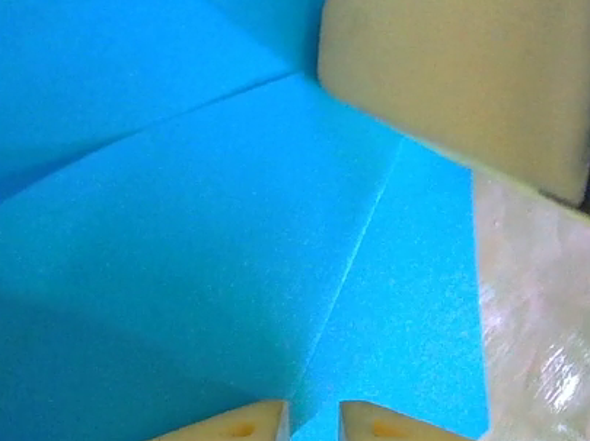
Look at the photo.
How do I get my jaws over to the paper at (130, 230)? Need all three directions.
left by 23mm / up by 36mm / back by 8mm
